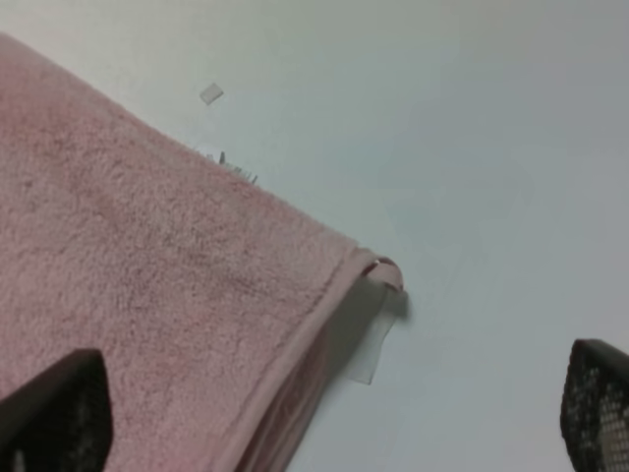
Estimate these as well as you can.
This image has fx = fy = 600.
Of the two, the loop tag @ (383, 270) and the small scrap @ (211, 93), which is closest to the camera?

the loop tag

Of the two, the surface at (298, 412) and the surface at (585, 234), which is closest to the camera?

the surface at (298, 412)

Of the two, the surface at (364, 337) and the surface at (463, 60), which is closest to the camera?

the surface at (364, 337)

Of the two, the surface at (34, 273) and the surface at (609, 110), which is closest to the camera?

the surface at (34, 273)

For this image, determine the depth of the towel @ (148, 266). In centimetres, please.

19.9 cm

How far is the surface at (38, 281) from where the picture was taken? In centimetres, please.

19.9 cm

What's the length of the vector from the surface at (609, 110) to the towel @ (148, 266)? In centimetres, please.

21.1 cm

